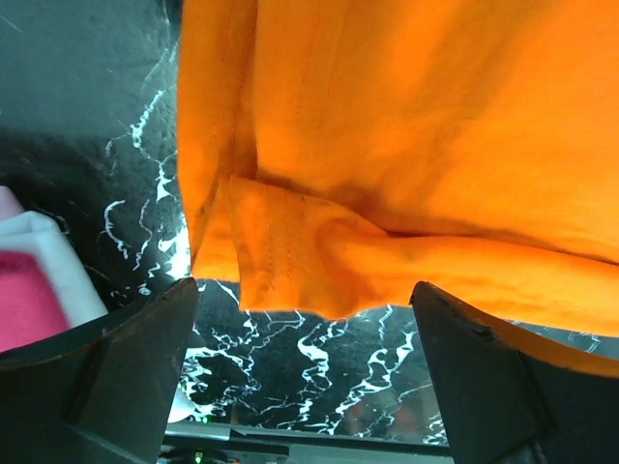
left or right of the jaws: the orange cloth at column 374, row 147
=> right
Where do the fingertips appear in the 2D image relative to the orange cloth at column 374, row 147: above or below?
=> below
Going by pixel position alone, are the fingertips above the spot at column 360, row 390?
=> yes
